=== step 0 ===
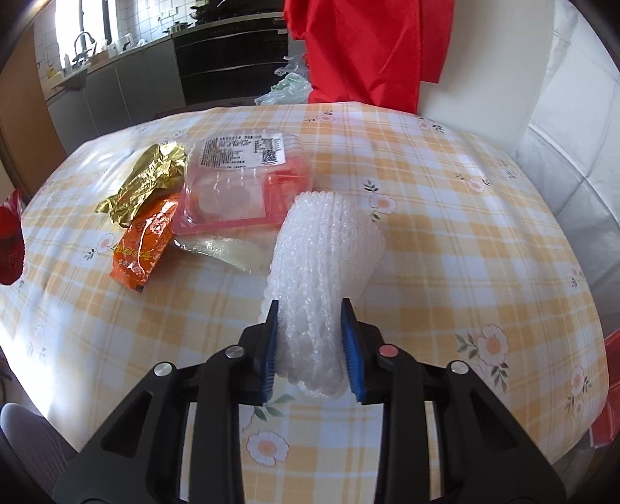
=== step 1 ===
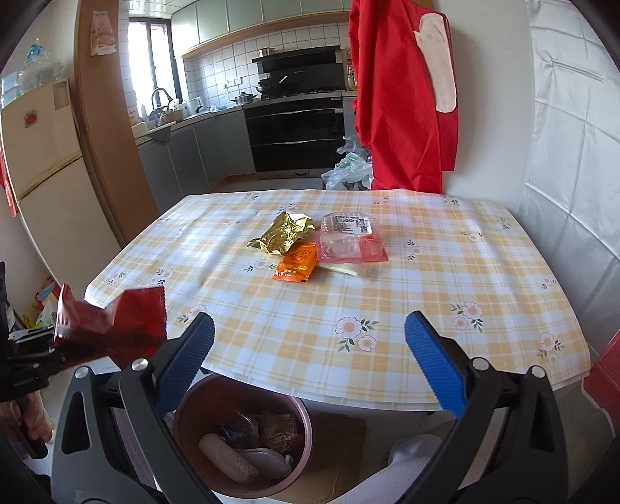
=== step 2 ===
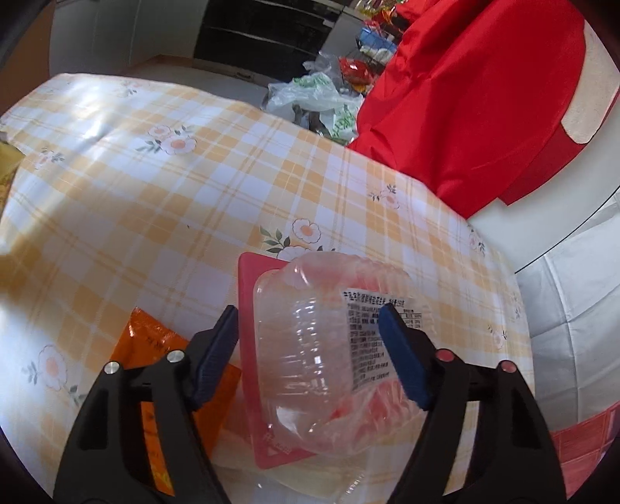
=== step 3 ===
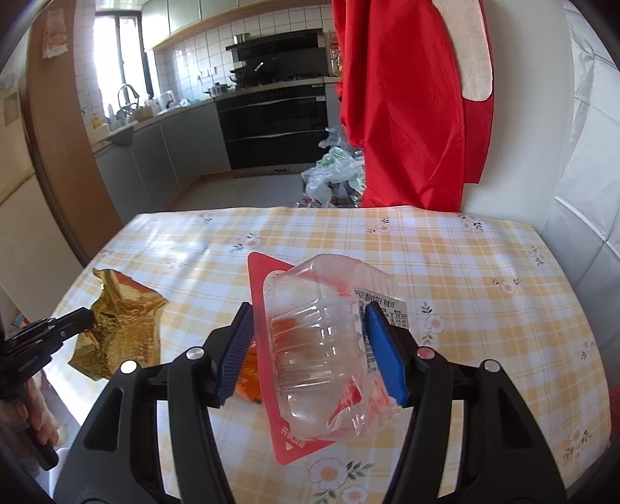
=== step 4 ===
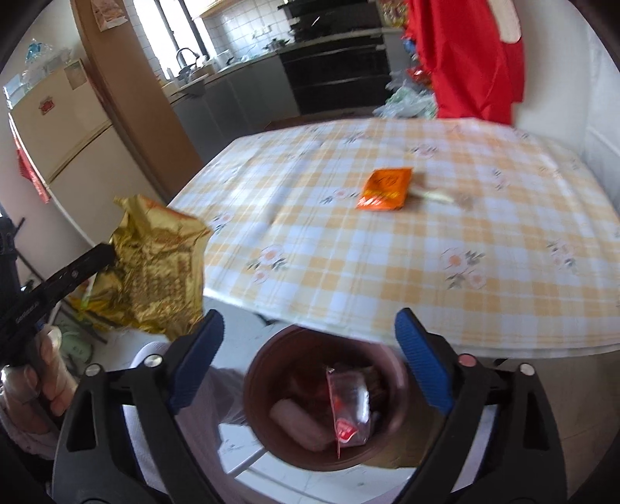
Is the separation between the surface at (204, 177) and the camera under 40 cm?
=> No.
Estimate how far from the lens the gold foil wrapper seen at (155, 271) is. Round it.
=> 17 cm.
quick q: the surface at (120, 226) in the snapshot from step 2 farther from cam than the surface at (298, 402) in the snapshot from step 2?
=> Yes.
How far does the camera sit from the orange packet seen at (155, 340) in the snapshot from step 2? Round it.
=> 10 cm.
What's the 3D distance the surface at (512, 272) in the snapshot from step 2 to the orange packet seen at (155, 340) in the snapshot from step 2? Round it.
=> 61 cm.
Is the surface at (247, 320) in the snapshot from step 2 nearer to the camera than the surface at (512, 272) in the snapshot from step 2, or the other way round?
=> The surface at (247, 320) in the snapshot from step 2.
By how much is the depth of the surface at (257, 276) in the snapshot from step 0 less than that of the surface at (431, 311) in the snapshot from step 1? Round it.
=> 15 cm.
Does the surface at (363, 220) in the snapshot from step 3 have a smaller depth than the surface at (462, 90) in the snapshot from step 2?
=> No.
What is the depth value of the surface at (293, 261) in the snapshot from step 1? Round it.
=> 45 cm.
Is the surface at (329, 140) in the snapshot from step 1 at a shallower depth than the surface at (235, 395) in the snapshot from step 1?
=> No.
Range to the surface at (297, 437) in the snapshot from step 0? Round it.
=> 11 cm.
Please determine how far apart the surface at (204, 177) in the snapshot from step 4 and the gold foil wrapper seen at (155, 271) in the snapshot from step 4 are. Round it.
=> 57 cm.
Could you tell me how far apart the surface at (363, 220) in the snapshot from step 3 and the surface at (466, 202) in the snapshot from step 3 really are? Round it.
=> 24 cm.
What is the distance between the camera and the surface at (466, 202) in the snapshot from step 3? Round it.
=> 44 cm.
